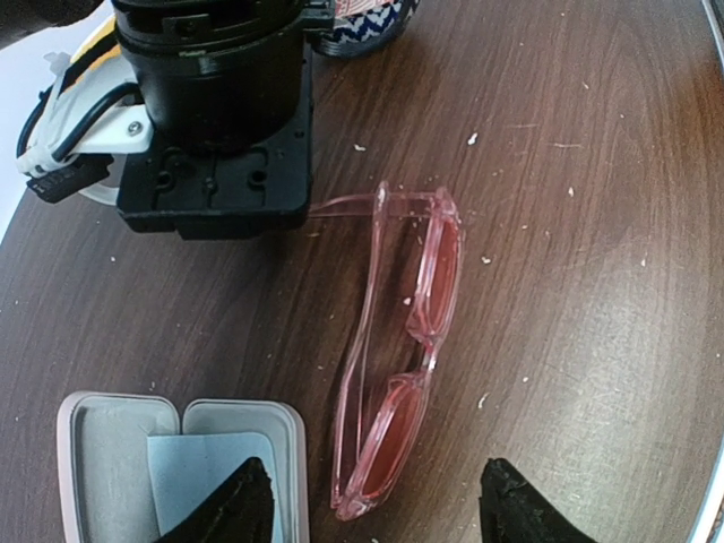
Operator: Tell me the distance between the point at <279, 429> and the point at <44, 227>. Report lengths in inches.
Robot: Measured in 3D, the distance from the point at <279, 429> to the point at <44, 227> is 14.0 inches.
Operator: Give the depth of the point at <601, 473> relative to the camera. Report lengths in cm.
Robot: In camera coordinates, the point at <601, 473> has a depth of 14.1 centimeters.
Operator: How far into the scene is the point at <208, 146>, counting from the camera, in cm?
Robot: The point at <208, 146> sits 10.8 centimeters from the camera.
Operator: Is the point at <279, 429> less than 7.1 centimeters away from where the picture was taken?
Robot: No
